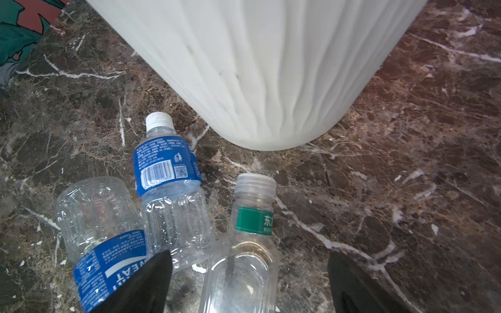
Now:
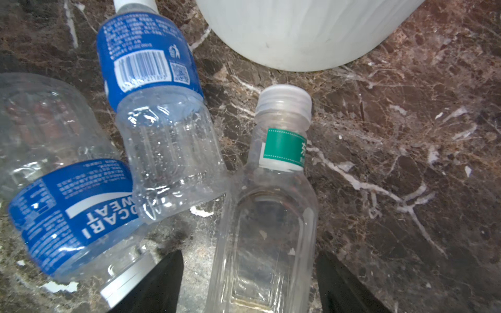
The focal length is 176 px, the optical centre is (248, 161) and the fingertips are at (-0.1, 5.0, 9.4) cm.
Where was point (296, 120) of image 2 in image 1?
[261, 199]
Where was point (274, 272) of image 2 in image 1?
out of view
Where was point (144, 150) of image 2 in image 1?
[154, 228]
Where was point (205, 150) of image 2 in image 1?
[197, 224]
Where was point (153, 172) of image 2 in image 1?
[159, 244]
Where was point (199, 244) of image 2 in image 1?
[198, 297]
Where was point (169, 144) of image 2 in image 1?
[170, 223]
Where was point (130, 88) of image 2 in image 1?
[148, 187]
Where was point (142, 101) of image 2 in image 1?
[155, 195]
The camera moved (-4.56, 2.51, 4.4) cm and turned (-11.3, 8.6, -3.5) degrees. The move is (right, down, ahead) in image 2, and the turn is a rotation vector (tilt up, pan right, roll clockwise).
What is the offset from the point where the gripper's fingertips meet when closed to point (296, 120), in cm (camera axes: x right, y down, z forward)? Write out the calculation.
In image 1: (261, 199)
Lens distortion: small
Corrected for the turn = (261, 199) rotated by (11.3, -8.6, 3.5) degrees = (233, 164)
Disparity in x = 233 - 296 = -63 px
Pixels from centre = 233 - 248 = -15 px
Depth = (focal length · move right - pixels from centre · move ahead) / disparity = (176 · (-4.56) - (-15) · 4.4) / (-63) = (-802.56 - (-66)) / (-63) = -736.56 / (-63) = 11.7 cm
Right of the camera = (x - centre x) · depth / focal length = (296 - 248) · 11.7 / 176 = 3.2 cm
Down from the camera = (y - centre y) · depth / focal length = (120 - 161) · 11.7 / 176 = -2.7 cm
Offset = (right, down, depth) - fingertips = (3.2, -2.7, 11.7) - (-0.1, 5.0, 9.4) = (3.3, -7.7, 2.3) cm
Between the fingers? no
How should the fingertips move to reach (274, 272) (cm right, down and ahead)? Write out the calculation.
In image 1: out of view, so can't triangulate
Depth ≈ 9.9 cm
Right of the camera ≈ 1.5 cm
Down from the camera ≈ 5.8 cm
Offset = (right, down, depth) - fingertips = (1.5, 5.8, 9.9) - (-0.1, 5.0, 9.4) = (1.6, 0.8, 0.5) cm
Between the fingers? yes
